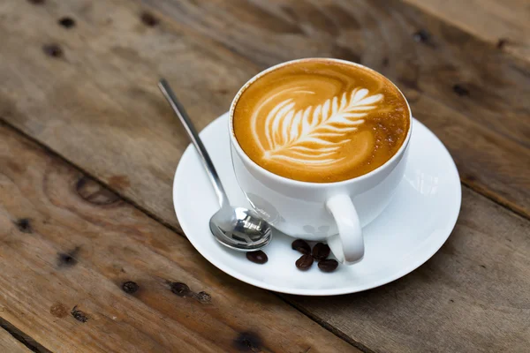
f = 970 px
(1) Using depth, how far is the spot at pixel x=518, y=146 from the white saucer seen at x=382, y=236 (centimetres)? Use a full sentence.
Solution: Taking depth into account, the spot at pixel x=518, y=146 and the white saucer seen at x=382, y=236 are 11.8 centimetres apart.
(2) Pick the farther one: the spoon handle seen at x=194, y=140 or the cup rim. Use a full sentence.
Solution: For the spoon handle seen at x=194, y=140 versus the cup rim, the deeper object is the spoon handle.
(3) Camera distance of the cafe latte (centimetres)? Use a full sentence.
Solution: Seen from the camera, the cafe latte lies at a depth of 50.8 centimetres.
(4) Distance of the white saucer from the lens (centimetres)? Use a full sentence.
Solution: The white saucer is at a depth of 51.5 centimetres.
